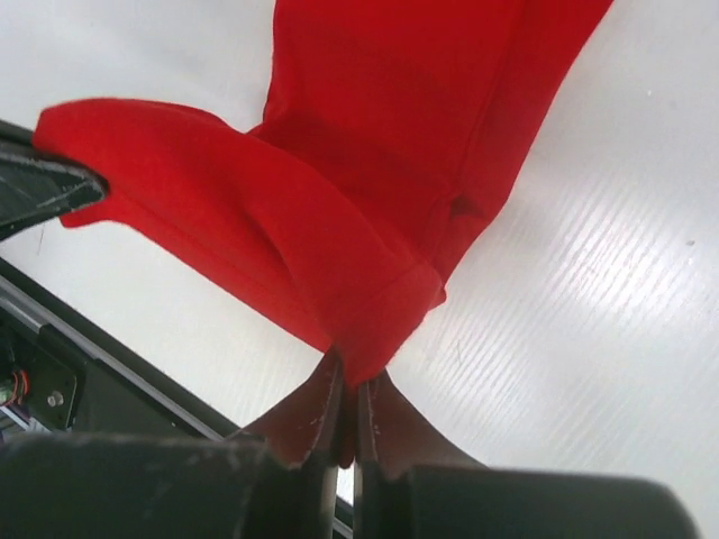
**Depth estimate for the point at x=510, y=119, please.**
22.3 centimeters, roughly.

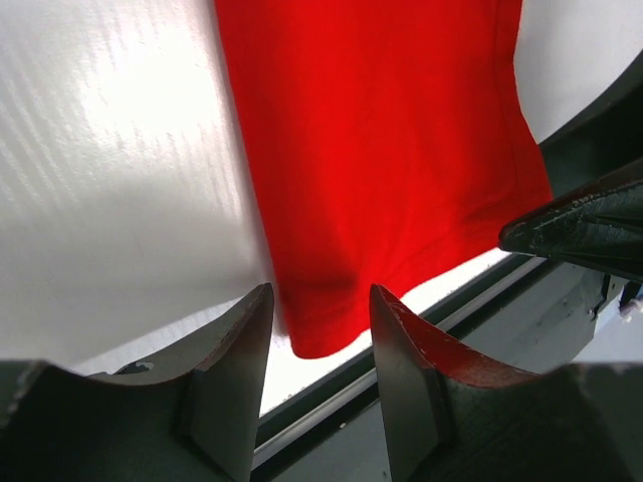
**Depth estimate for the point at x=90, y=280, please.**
11.8 centimeters, roughly.

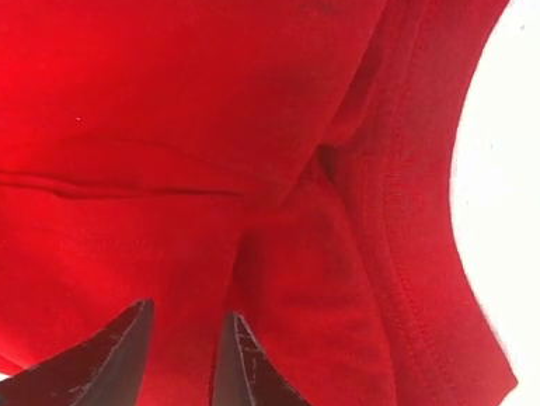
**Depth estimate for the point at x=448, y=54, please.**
16.2 centimeters, roughly.

